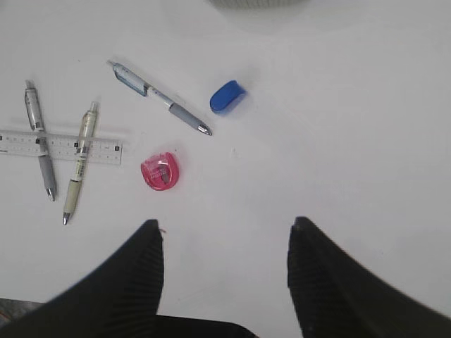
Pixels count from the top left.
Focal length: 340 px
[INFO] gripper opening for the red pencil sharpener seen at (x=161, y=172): 0.039 meters
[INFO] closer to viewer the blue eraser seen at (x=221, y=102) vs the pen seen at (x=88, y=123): The blue eraser
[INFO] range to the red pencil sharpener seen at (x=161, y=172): 0.382 meters
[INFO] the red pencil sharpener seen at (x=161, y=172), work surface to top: 0.017 meters
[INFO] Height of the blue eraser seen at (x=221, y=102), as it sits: 0.035 meters
